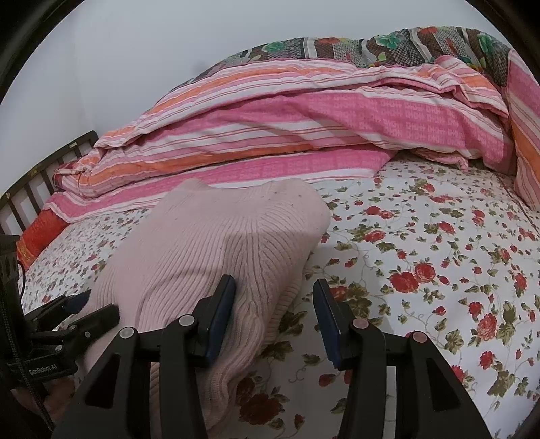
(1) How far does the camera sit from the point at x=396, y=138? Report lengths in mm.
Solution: 262 millimeters
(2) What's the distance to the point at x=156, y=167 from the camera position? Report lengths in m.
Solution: 0.411 meters
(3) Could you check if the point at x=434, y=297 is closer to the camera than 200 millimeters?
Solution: yes
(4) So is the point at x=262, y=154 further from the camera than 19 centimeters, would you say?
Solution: yes
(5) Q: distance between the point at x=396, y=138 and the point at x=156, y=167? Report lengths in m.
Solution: 0.488 meters
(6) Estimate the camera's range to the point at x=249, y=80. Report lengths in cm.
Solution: 29.8 centimeters
